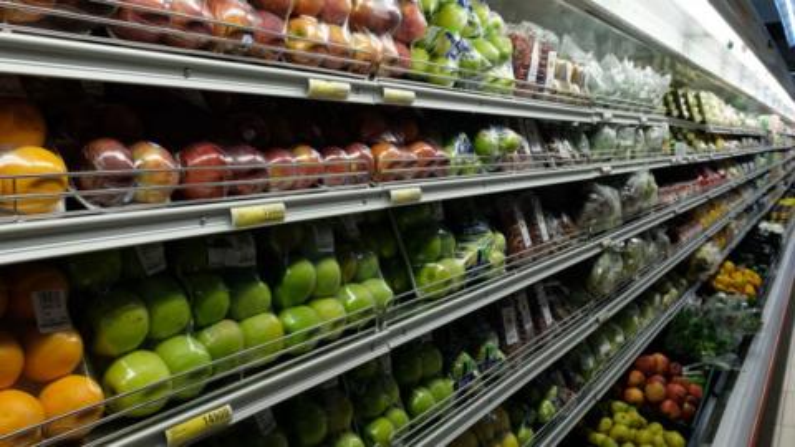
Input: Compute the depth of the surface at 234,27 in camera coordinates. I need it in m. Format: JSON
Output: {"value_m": 0.991}
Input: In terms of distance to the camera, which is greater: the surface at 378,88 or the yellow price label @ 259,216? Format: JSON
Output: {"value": "surface at 378,88"}
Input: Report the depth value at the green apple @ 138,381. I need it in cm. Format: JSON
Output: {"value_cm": 94.5}
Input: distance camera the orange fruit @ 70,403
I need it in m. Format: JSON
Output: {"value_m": 0.880}
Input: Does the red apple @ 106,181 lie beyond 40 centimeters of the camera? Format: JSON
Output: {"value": true}
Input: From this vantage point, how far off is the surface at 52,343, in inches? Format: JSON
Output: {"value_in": 35.0}
